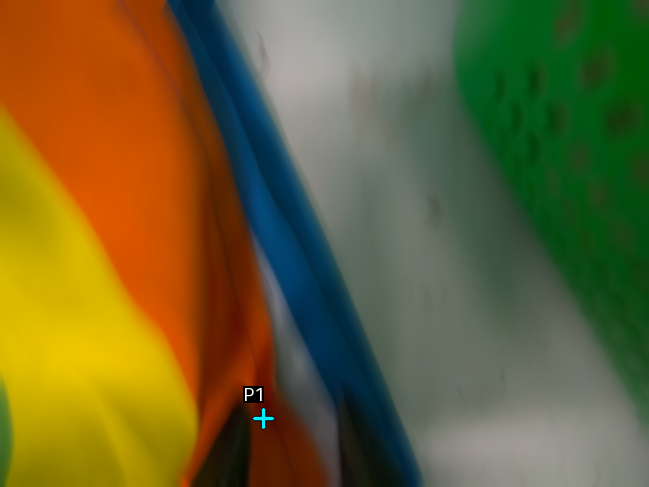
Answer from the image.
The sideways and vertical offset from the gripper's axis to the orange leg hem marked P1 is 0.8 centimeters left and 0.9 centimeters down.
